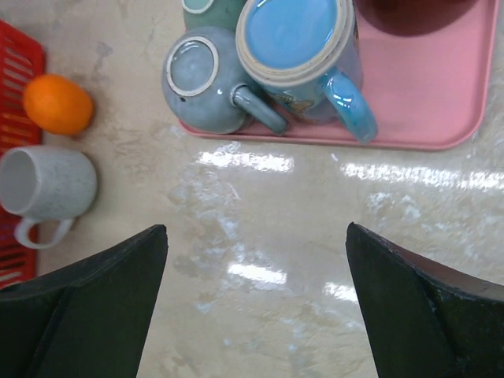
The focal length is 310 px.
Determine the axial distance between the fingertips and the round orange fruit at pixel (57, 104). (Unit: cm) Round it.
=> ~24 cm
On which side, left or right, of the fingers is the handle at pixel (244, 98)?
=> left
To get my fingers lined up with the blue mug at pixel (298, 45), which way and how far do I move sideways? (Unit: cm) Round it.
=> 3 cm right
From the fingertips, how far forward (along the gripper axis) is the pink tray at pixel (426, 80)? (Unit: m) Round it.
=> ~0.17 m
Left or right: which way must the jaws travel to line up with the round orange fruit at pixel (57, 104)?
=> left
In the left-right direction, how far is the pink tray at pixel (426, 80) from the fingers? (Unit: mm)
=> 152 mm right
